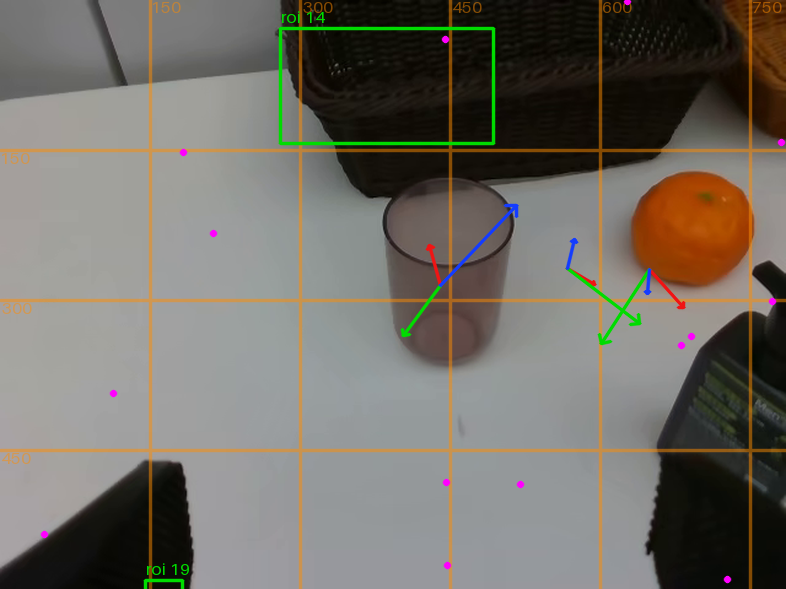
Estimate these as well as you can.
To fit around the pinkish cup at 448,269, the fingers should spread 6.4 cm.
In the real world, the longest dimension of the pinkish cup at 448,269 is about 11.2 cm.
